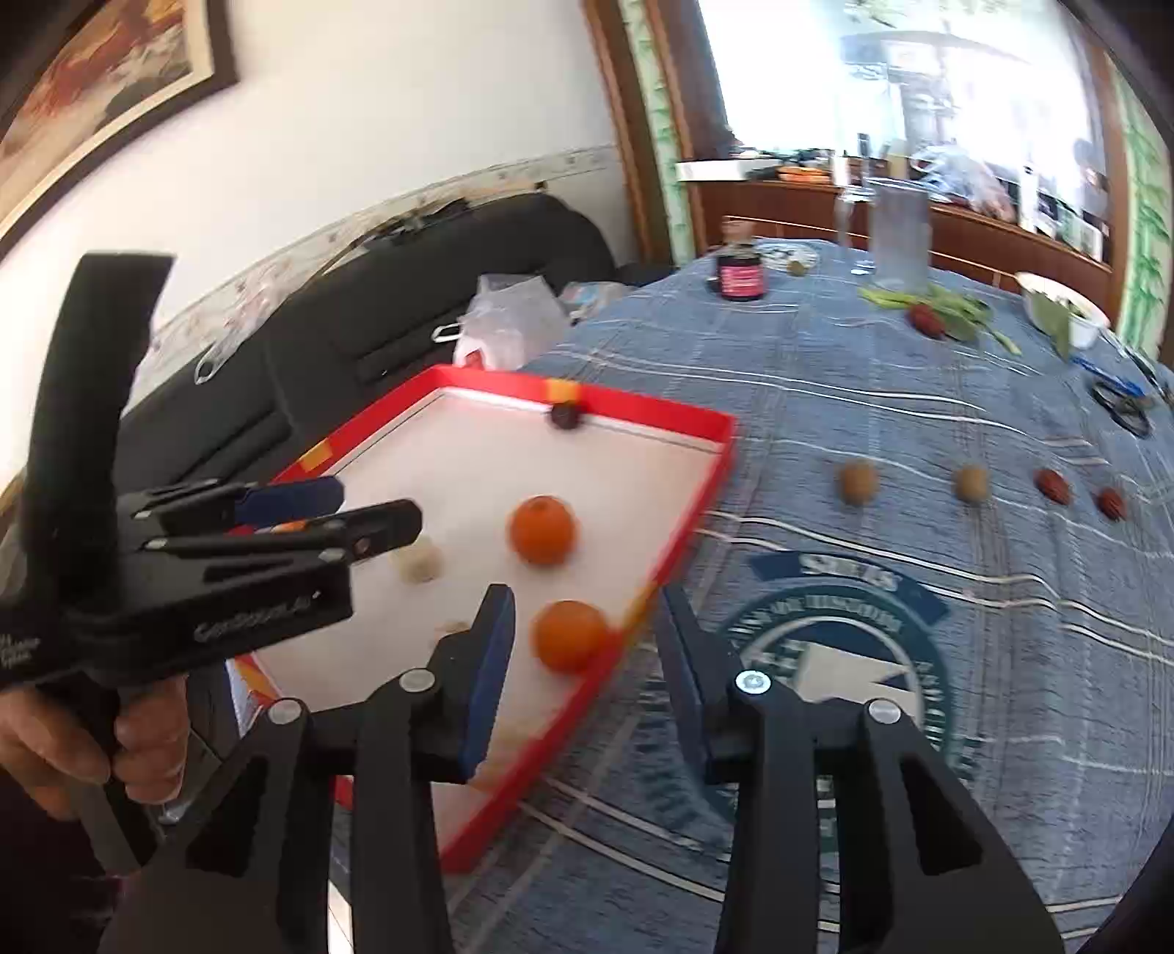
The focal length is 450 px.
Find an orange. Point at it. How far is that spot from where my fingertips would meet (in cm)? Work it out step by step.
Where the fingertips would meet: at (585, 609), depth ≈ 12.9 cm
Orange: at (569, 635), depth ≈ 16.0 cm
Ahead = object depth - fingertip depth = 16.0 - 12.9 = 3.1 cm
Right of the fingertips ≈ -0.6 cm
Down from the fingertips ≈ 1.9 cm
Straight-line distance = √(ahead² + right² + down²) = √(3.1² + (-0.6)² + 1.9²) = 3.7 cm
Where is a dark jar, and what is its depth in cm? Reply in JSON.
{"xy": [742, 279], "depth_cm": 44.2}
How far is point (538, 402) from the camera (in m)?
0.33
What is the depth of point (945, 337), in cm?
32.8
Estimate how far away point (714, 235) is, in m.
1.18
